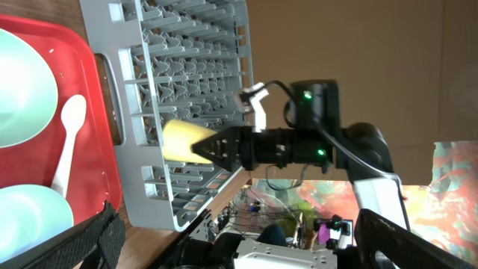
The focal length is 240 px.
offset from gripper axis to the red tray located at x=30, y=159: left by 25.9 centimetres, then down by 8.6 centimetres
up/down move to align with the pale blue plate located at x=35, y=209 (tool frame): down by 13.3 centimetres
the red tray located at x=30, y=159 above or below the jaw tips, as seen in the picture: above
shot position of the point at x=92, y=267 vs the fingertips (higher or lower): lower
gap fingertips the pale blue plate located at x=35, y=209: 31.3 centimetres
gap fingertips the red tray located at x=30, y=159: 32.9 centimetres
